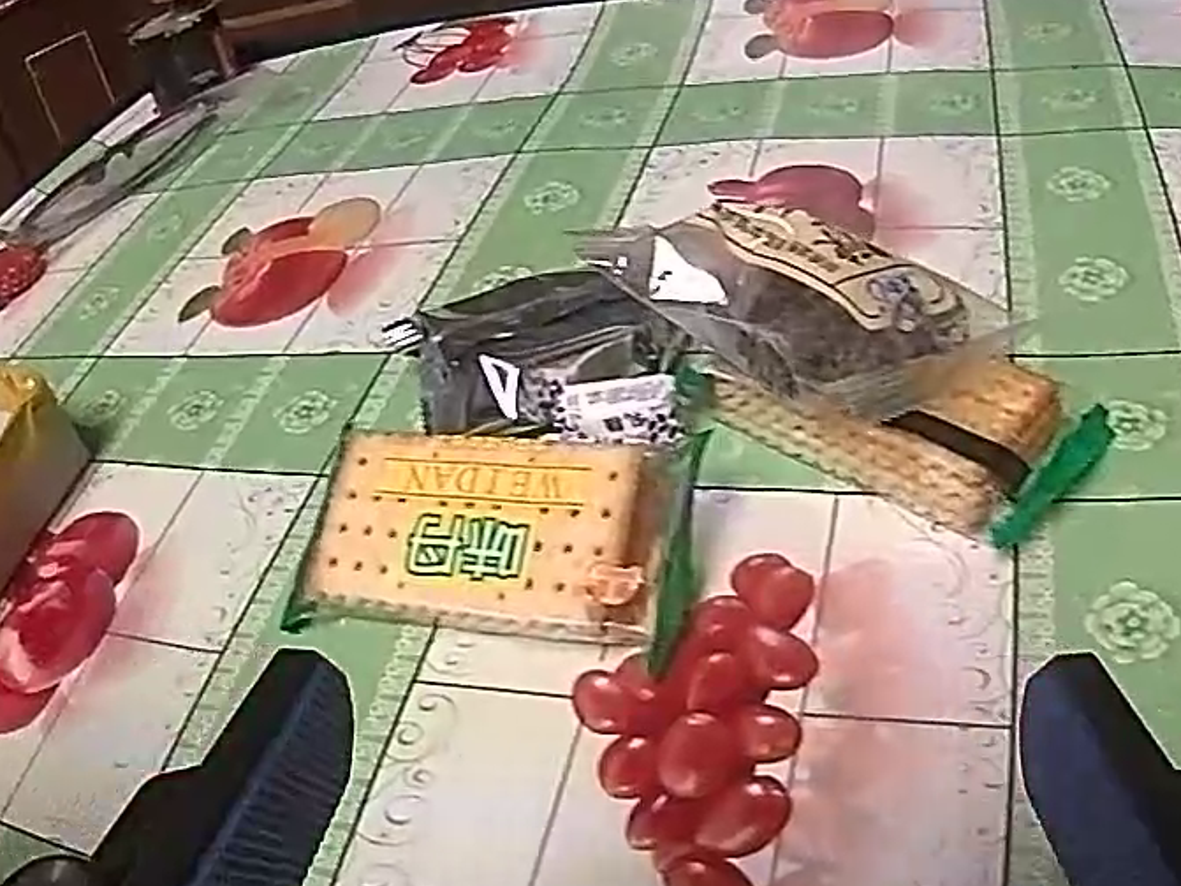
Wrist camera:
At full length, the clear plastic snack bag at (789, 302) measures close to 4 in.
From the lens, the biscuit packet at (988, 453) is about 10 in away.
